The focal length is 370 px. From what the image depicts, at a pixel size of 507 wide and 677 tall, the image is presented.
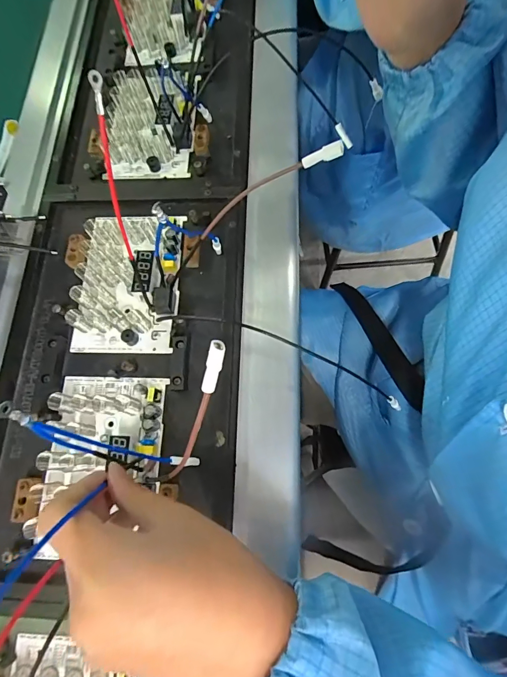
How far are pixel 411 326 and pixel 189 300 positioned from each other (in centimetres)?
24.8

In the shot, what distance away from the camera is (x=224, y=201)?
356 mm

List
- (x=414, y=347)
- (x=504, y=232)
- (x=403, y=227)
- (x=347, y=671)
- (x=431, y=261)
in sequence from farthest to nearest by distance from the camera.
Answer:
(x=431, y=261)
(x=403, y=227)
(x=414, y=347)
(x=504, y=232)
(x=347, y=671)

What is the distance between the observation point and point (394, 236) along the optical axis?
82.0 centimetres

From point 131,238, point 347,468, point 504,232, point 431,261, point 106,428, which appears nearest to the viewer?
point 504,232

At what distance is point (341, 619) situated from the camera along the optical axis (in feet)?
0.515

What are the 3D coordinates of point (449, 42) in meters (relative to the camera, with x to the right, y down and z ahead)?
(0.124, -0.188, 0.238)

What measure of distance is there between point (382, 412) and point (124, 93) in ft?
1.434

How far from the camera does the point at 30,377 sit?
1.049ft

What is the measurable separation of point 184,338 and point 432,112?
24.6cm

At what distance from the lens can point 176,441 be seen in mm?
298

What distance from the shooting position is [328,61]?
601mm

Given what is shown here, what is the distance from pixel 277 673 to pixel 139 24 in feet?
1.932

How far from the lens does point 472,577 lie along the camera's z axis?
352mm

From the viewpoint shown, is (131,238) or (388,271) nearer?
(131,238)

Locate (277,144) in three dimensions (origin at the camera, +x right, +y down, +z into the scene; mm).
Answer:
(23, -193, 372)

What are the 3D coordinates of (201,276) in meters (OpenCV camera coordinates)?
(-0.047, -0.056, 0.338)

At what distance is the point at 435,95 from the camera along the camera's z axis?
0.846 feet

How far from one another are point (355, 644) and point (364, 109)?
27.00 inches

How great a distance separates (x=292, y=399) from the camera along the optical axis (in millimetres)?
310

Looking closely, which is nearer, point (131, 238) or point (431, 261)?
point (131, 238)

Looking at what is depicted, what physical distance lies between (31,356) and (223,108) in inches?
12.35

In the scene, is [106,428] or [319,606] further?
[106,428]
